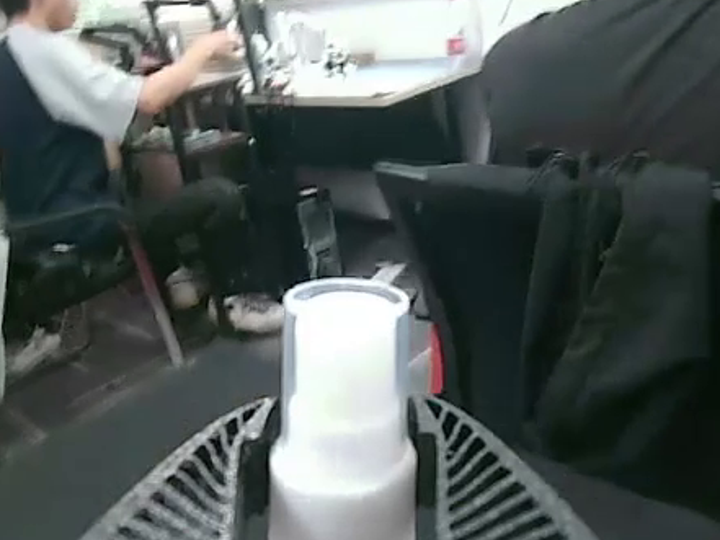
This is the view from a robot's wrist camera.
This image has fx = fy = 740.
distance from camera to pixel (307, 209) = 2.1 metres
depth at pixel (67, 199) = 1.8 metres
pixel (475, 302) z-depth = 0.7 metres
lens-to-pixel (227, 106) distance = 2.1 metres
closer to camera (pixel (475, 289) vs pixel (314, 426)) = pixel (314, 426)
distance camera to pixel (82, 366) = 2.1 metres
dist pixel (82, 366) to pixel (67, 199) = 0.5 metres
